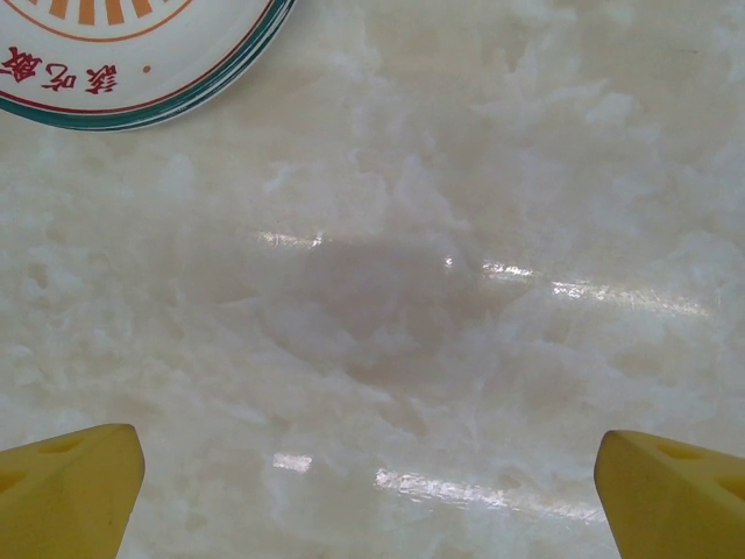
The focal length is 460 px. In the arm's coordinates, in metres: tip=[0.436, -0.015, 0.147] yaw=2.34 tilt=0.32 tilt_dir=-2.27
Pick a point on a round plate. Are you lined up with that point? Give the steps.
Round plate: at (129, 59)
Going straight down, the gripper lands at: (377, 317)
Gap right in the image ≈ -0.113 m
Gap up in the image ≈ 0.119 m
Image right, in the arm's axes = (cos(yaw), sin(yaw)) = (cos(2.34), sin(2.34)) = (-0.696, 0.718)
Image up, in the arm's axes = (-sin(yaw), cos(yaw)) = (-0.718, -0.696)
Move = gap right × image right + gap up × image up = -0.113 × (-0.696, 0.718) + 0.119 × (-0.718, -0.696) = (-0.007, -0.164) m
Target = tip + move = (0.436, -0.015) + (-0.007, -0.164) = (0.429, -0.179) m
Length of the move = √((-0.007)² + (-0.164)²) = 0.164 m
Lined up (within 0.02 m)? 0.164 ≥ 0.02, so no
